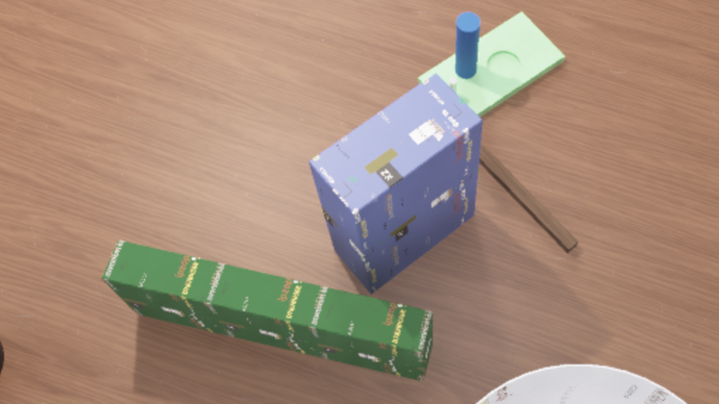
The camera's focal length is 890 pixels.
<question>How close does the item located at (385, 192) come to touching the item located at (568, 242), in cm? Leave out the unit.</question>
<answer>3.4</answer>
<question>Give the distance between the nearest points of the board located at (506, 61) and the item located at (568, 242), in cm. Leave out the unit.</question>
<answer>1.6</answer>
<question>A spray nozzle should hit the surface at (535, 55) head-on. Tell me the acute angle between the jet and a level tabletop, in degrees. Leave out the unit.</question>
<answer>90</answer>
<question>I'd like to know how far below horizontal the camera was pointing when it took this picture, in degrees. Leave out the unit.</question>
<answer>65</answer>
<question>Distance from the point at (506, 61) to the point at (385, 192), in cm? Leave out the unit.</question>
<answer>26.2</answer>
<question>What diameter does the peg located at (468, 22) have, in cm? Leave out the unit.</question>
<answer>1.9</answer>
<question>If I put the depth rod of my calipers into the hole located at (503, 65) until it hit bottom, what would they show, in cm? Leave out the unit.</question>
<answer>0.3</answer>
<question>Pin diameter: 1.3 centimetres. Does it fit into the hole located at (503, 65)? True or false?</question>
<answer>True.</answer>
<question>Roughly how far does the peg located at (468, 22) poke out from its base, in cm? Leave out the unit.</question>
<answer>6.9</answer>
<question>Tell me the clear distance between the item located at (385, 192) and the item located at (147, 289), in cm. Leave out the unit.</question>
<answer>2.6</answer>
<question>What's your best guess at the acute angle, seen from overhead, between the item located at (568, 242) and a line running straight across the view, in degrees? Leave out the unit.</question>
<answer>52</answer>
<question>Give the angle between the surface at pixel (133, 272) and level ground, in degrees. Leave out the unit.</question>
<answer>0</answer>
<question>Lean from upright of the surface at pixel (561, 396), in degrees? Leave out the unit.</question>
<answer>25</answer>
